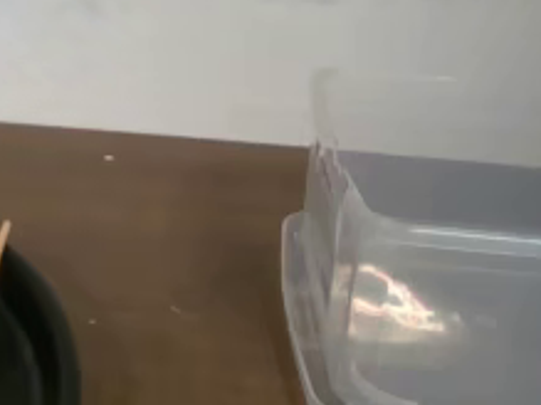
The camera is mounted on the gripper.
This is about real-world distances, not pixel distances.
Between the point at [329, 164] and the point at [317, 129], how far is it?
About 0.042m, straight-line.
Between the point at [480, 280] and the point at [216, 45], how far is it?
About 0.331m, straight-line.
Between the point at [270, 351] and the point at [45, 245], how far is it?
About 0.151m, straight-line.
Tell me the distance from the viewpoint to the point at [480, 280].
The depth is 0.318m.
